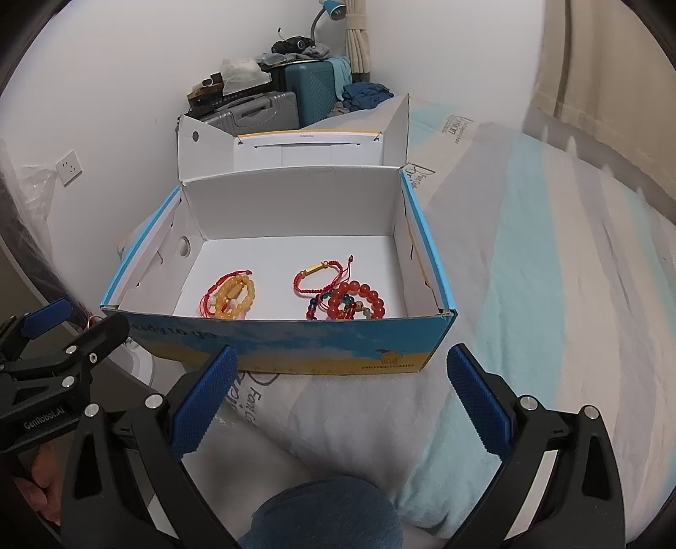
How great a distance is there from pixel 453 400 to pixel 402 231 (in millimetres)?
221

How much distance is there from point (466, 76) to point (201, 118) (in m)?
1.13

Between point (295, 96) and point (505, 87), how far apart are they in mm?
939

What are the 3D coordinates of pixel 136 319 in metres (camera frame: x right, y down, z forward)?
(-0.199, 0.043, 0.186)

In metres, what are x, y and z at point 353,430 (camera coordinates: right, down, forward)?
(0.009, 0.157, 0.229)

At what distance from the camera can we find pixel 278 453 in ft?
2.10

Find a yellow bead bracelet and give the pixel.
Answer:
(235, 297)

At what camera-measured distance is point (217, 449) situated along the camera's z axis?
2.079ft

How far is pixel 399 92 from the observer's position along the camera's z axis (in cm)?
108.5

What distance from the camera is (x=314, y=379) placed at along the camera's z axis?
26.4cm

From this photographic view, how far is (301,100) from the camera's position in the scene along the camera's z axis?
2.941ft

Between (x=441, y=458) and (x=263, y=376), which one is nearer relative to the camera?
(x=441, y=458)

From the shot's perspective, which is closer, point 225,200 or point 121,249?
point 225,200

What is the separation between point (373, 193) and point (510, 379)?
1.009 feet

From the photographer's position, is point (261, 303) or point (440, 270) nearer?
point (440, 270)

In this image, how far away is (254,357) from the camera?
9.13 inches

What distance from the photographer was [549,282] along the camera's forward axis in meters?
0.34

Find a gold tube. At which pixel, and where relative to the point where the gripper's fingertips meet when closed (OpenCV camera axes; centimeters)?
(314,268), offset (-4.3, -4.6, 22.9)

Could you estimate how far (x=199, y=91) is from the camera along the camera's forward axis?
656 millimetres

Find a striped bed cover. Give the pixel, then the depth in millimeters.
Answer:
(549,275), 352 millimeters
